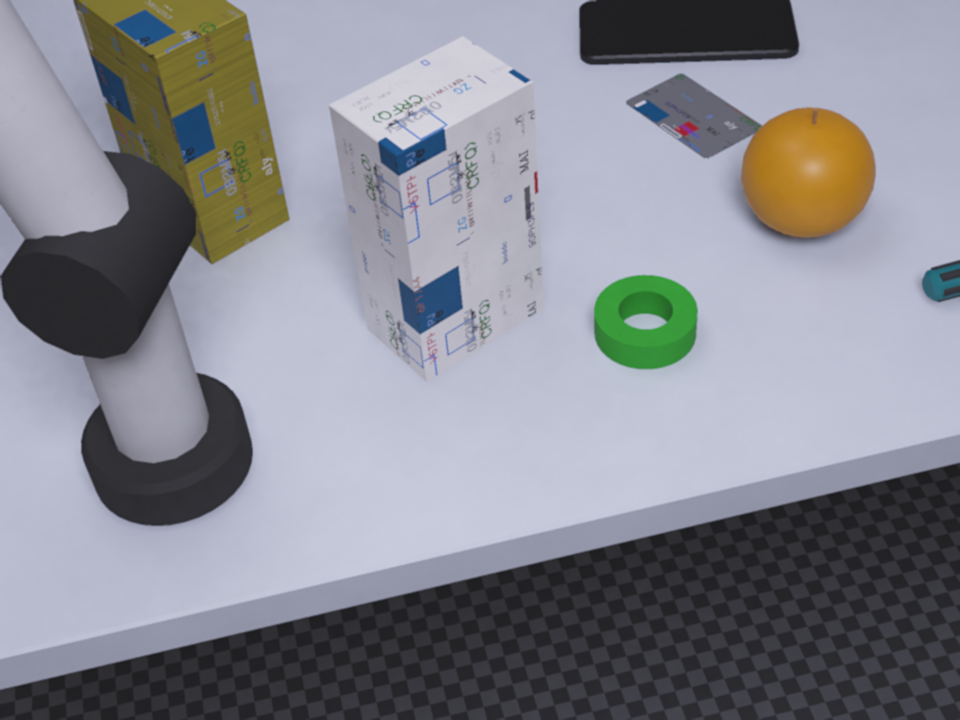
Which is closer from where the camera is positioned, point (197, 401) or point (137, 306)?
point (137, 306)

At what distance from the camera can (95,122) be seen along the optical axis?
1035mm

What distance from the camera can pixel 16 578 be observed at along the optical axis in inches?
29.71

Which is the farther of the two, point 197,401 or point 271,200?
point 271,200

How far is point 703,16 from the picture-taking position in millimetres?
1064

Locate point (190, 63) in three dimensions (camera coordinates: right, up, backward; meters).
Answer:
(-0.167, 0.171, -0.822)

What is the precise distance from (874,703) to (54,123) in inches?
47.48

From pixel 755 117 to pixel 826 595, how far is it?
0.816 meters

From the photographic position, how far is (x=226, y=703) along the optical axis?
1.595 metres

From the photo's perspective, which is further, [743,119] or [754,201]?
[743,119]

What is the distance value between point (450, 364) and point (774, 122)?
0.818 feet

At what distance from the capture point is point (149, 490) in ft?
2.455

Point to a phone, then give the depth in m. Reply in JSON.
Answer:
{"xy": [685, 31], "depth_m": 1.052}

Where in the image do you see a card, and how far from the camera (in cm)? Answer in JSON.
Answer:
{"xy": [694, 115], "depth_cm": 99.3}

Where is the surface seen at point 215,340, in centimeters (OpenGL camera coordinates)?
(-16.2, 1.2, -87.0)

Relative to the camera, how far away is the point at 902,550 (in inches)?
66.09

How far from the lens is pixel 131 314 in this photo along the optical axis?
0.655 m

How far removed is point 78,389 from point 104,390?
13.5cm

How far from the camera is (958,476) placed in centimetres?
174.9
